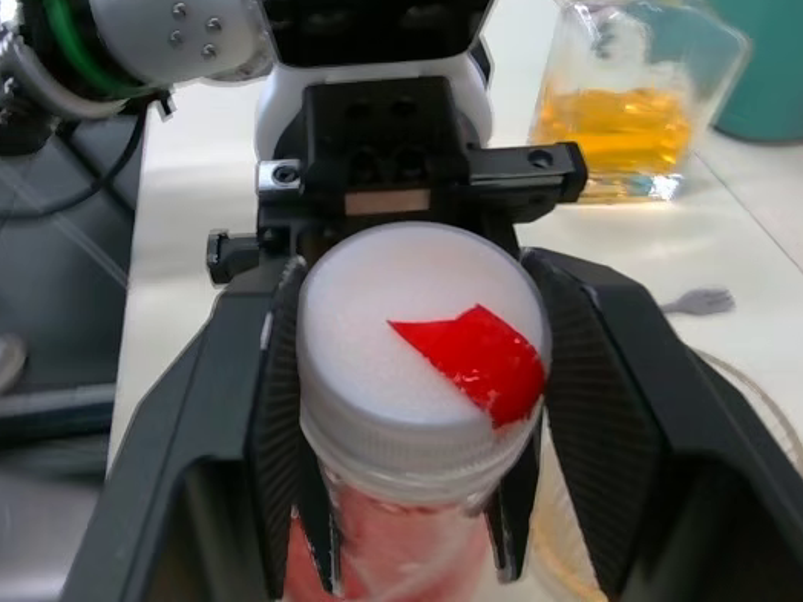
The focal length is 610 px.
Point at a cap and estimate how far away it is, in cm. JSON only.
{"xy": [420, 342], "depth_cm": 8.1}
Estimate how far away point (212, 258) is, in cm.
15.7
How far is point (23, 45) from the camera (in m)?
0.236
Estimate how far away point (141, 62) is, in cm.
22.7
